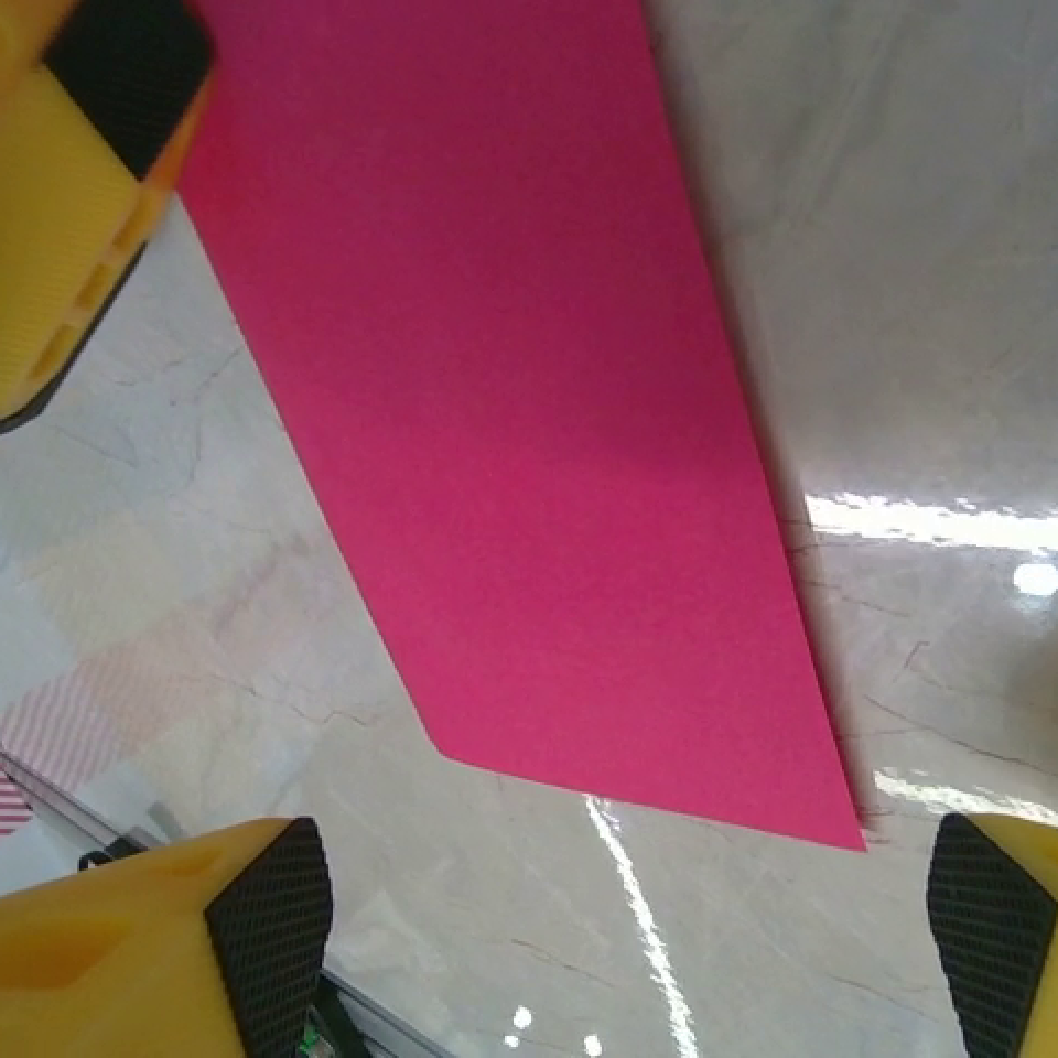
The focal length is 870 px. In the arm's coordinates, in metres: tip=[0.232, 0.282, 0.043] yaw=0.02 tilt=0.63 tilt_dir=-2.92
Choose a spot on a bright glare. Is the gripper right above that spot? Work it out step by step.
Bright glare: pixel (836, 516)
Where the gripper would land: (770, 684)
Error right in the image ≈ 0.006 m
Error up in the image ≈ 0.027 m
Image right, in the arm's axes = (cos(yaw), sin(yaw)) = (cos(0.02), sin(0.02)) = (1.000, 0.020)
Image up, in the arm's axes = (-sin(yaw), cos(yaw)) = (-0.020, 1.000)
Move = error right × image right + error up × image up = 0.006 × (1.000, 0.020) + 0.027 × (-0.020, 1.000) = (0.005, 0.027) m
Target = tip + move = (0.232, 0.282) + (0.005, 0.027) = (0.237, 0.309) m
Distance to move = √(0.005² + 0.027²) = 0.027 m
Lined up (within 0.02 m)? 0.027 ≥ 0.02, so no
